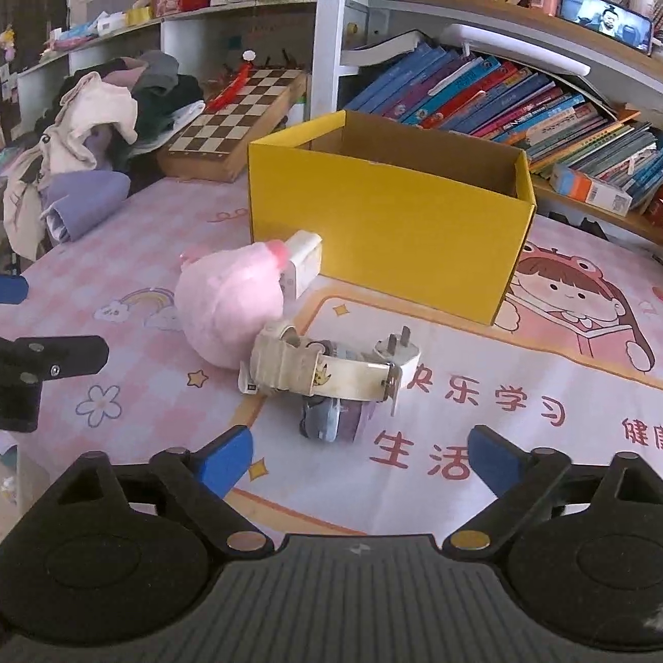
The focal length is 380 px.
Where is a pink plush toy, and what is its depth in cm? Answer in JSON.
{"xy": [227, 293], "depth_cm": 21.5}
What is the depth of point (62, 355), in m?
0.125
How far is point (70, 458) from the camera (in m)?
0.192
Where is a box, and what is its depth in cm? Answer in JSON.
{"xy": [416, 215], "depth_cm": 28.2}
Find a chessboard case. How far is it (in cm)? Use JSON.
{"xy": [212, 148], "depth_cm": 48.8}
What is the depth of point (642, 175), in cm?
50.3
